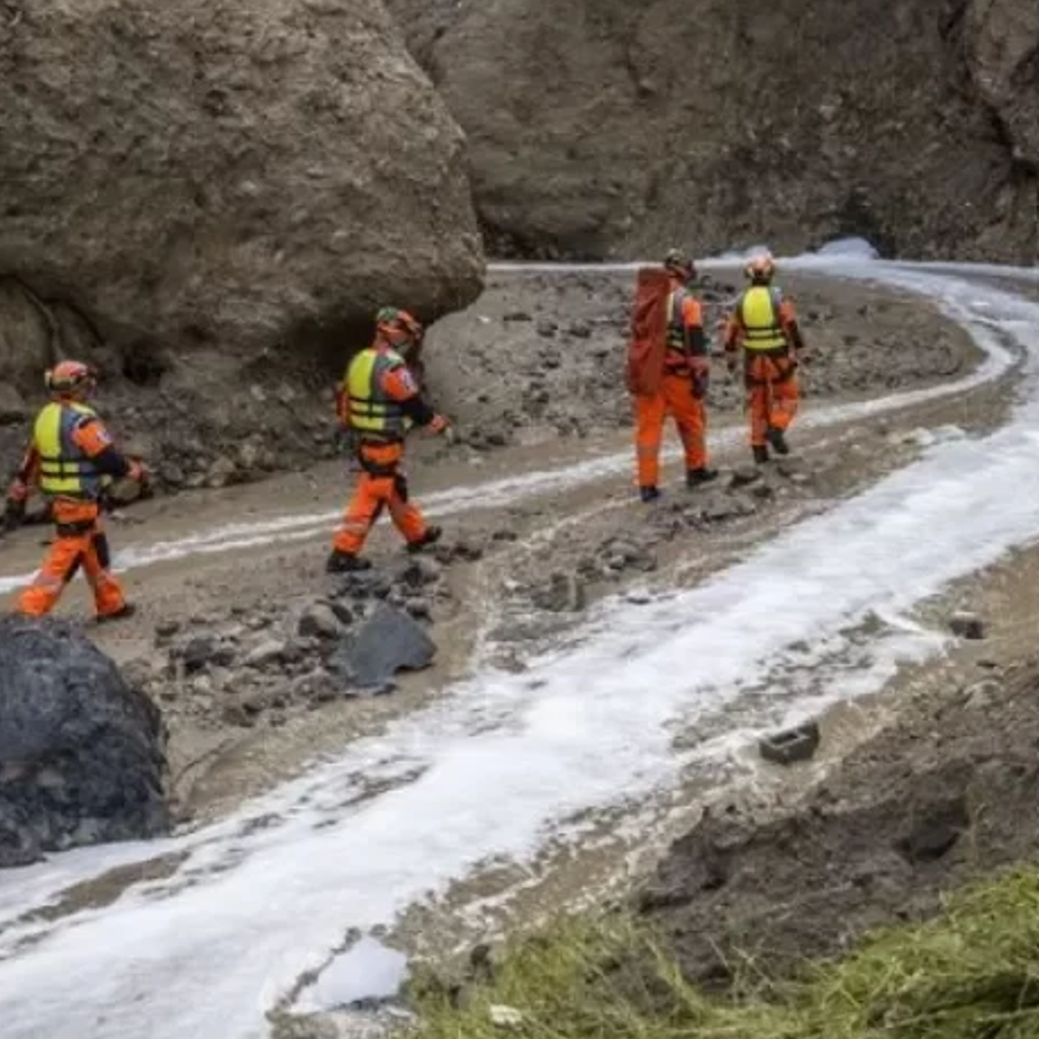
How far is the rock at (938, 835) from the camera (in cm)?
641.4
